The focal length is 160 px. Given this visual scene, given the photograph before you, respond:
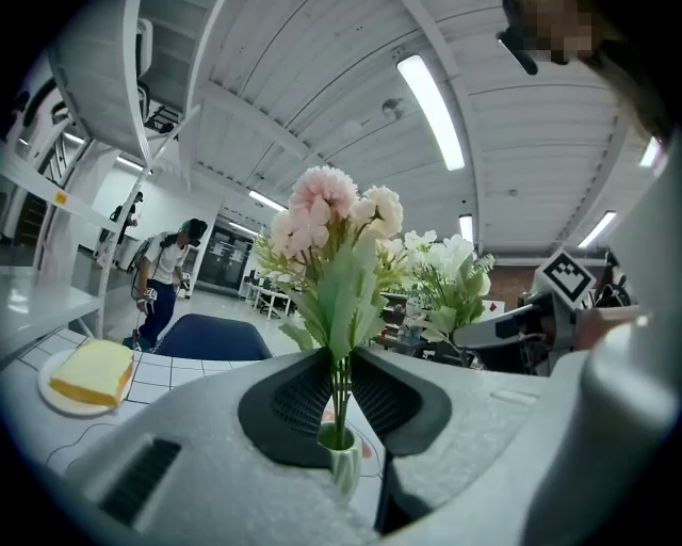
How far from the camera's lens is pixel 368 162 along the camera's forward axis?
6.656 ft

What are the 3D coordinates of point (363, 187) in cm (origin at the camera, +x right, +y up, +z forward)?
(38.7, 140.1, 256.4)

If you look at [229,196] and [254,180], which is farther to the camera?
[229,196]

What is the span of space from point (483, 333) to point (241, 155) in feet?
11.259

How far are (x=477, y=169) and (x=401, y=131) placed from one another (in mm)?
999

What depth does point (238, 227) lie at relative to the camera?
14.106 feet

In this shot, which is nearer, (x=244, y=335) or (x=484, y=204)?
(x=244, y=335)

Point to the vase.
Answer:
(341,459)

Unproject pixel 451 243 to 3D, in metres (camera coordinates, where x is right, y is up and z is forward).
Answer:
(0.169, 0.039, 0.218)

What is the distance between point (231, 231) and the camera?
4.315 m

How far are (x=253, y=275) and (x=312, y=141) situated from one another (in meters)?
4.341

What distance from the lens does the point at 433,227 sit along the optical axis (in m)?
3.180

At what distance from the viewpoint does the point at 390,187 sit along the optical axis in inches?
94.98

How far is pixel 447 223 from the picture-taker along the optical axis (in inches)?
113.04

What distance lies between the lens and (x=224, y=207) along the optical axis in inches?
156.79

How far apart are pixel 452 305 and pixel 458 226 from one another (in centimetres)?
362.0

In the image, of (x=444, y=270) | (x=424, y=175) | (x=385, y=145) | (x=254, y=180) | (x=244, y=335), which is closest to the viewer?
(x=444, y=270)

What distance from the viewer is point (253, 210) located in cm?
392.0
